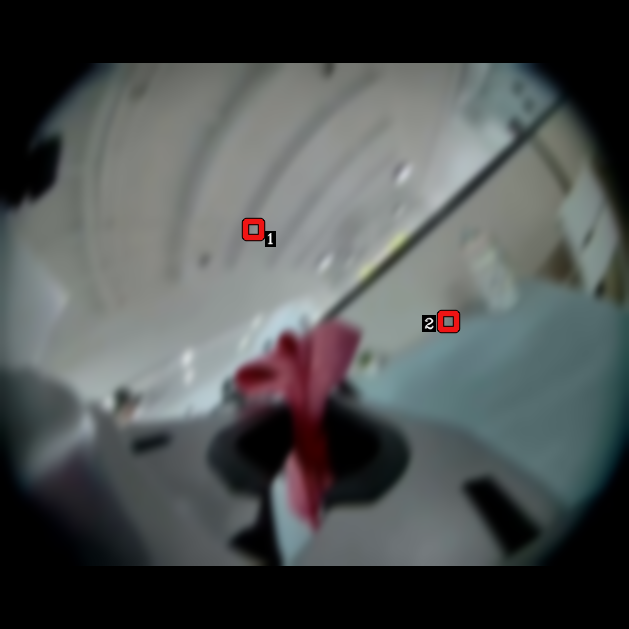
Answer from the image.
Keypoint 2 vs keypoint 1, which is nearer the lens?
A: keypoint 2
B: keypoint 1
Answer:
A
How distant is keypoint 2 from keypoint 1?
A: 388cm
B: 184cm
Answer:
A
